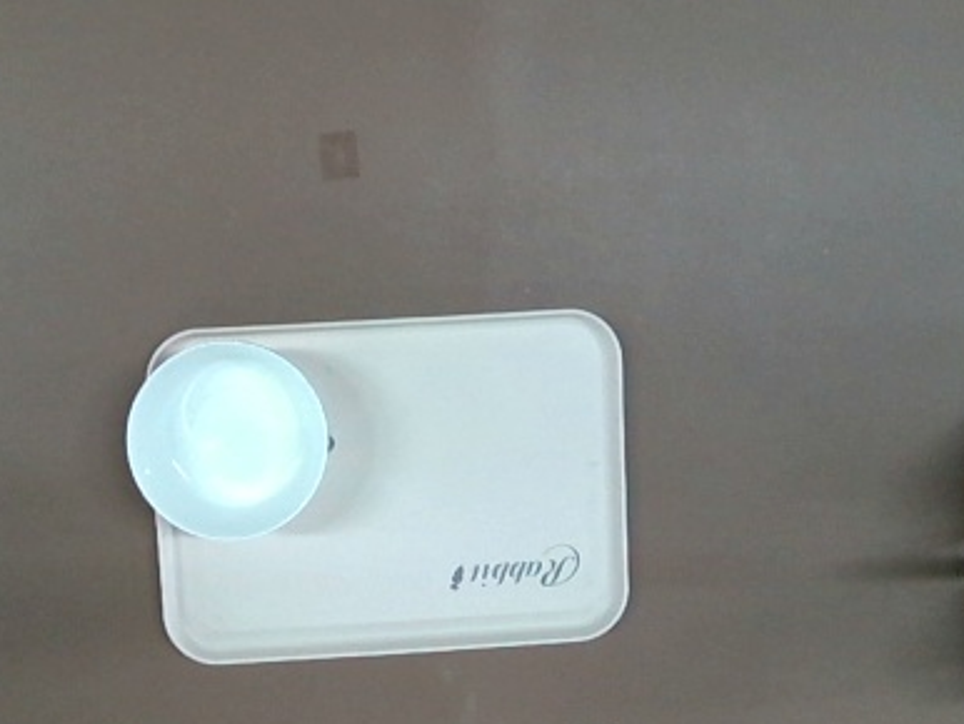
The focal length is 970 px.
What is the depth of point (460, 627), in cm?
64.1
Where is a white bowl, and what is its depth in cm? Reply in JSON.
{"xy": [228, 440], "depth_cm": 60.6}
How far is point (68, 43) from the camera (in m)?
0.603
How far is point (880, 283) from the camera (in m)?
0.634
